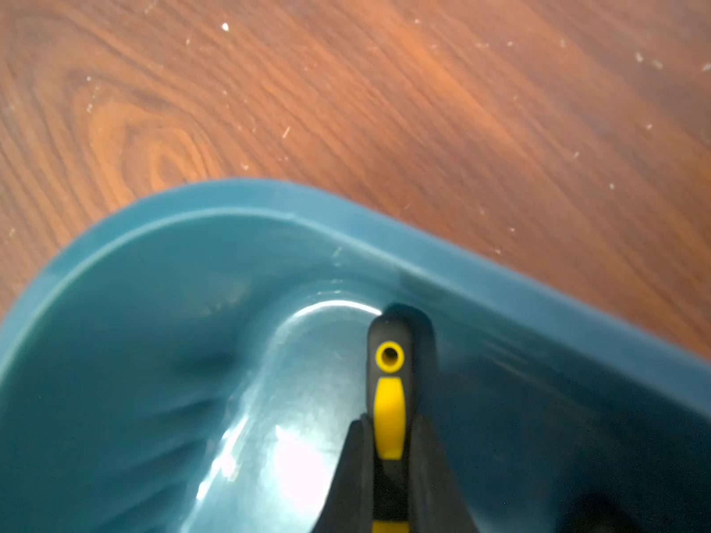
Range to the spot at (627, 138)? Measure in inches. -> About 3.9 inches.
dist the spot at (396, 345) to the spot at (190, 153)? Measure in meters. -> It's about 0.120 meters.
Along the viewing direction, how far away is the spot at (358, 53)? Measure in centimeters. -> 12.5 centimeters, roughly.
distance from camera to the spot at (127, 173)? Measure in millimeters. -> Its depth is about 141 millimeters.
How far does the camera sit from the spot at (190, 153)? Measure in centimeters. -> 13.6 centimeters or so.
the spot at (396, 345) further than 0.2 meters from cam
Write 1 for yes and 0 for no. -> 0
